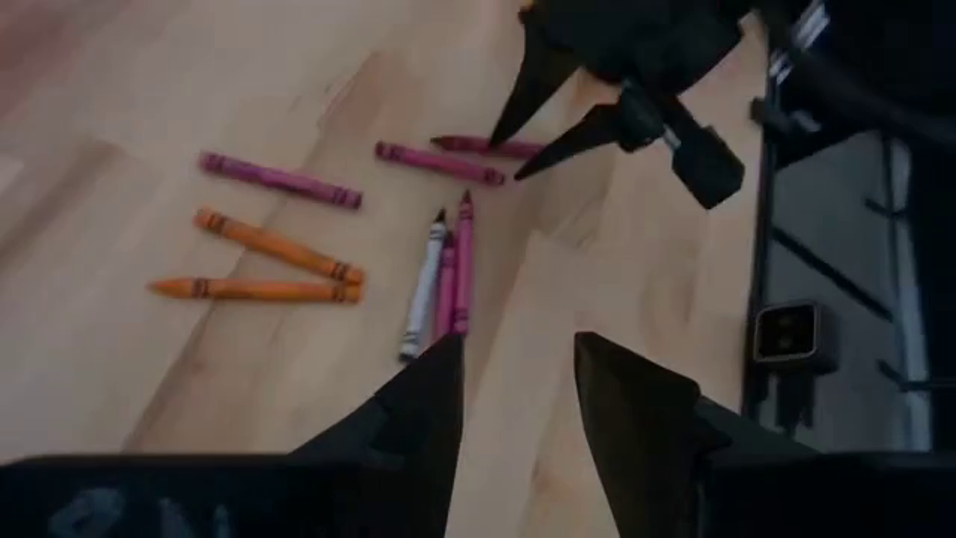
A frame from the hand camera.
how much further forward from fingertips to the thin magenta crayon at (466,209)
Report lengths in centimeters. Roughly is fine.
19

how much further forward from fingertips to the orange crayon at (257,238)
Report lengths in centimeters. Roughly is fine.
13

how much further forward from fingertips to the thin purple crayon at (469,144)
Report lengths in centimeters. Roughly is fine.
22

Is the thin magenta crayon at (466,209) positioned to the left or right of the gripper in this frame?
left

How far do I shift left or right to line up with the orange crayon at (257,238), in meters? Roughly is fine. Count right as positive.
-0.12

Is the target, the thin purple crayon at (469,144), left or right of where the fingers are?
left

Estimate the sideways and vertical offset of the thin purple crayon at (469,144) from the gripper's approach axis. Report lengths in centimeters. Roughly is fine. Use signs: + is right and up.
[-2, 3]

